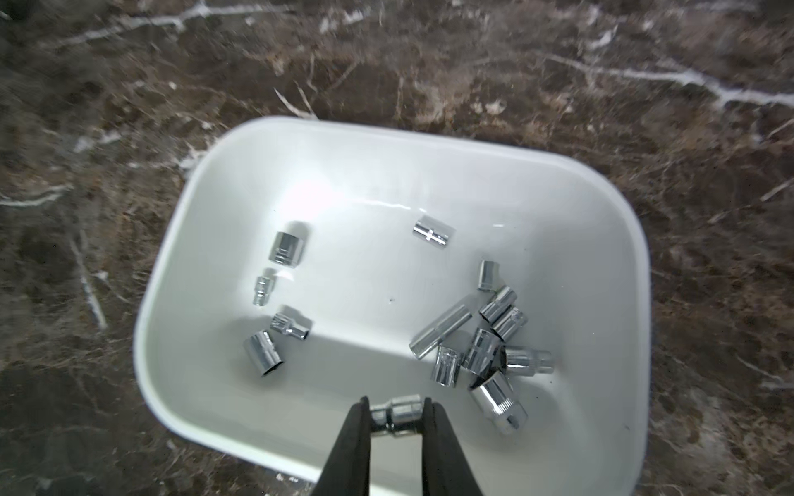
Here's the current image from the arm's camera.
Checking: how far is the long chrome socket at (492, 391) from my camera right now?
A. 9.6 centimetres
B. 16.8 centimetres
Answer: B
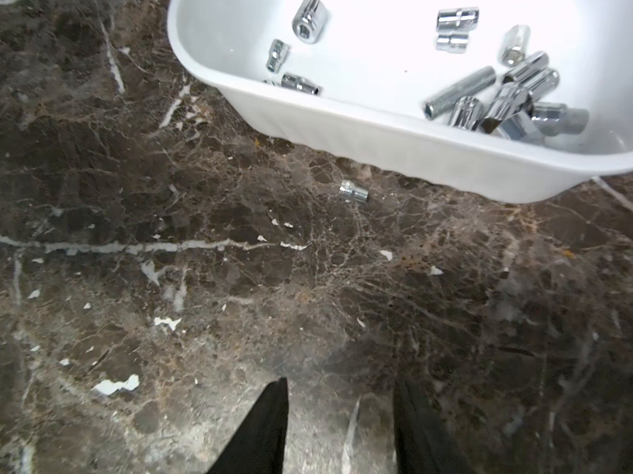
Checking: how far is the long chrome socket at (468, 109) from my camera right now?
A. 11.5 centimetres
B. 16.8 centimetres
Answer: B
